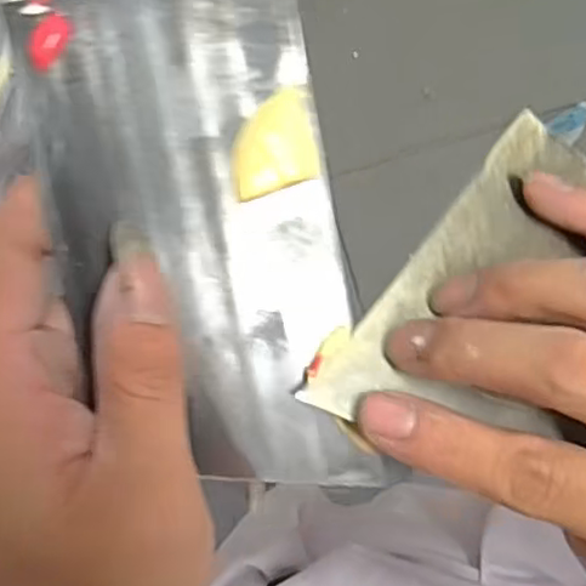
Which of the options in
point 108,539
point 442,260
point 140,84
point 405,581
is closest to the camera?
point 108,539

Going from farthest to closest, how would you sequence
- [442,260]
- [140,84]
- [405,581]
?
[405,581] > [442,260] > [140,84]

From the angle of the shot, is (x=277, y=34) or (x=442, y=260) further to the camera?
(x=442, y=260)

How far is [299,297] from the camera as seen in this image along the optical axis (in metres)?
0.218

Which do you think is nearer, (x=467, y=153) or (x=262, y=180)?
(x=262, y=180)

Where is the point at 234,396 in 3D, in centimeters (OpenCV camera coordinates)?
(-1.6, 2.8, 21.5)

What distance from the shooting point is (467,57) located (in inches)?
45.74

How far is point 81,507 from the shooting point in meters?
0.180

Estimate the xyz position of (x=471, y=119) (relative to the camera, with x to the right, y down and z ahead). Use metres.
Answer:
(0.279, -0.271, 1.192)

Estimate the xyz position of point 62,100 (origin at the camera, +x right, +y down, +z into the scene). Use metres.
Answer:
(-0.059, -0.050, 0.198)

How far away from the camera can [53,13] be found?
19.7cm

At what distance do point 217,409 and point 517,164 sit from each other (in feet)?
0.394

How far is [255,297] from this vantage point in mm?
215

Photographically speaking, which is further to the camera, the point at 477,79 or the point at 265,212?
the point at 477,79

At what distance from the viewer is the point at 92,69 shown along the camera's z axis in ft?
0.651

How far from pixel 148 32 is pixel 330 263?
0.080 m

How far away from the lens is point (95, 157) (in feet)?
0.663

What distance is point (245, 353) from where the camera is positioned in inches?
8.47

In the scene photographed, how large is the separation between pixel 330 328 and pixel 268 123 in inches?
2.36

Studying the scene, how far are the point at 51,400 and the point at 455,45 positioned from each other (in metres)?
1.099

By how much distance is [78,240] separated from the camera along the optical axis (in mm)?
203

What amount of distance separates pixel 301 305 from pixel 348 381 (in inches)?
0.99

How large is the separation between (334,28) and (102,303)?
107.9 cm
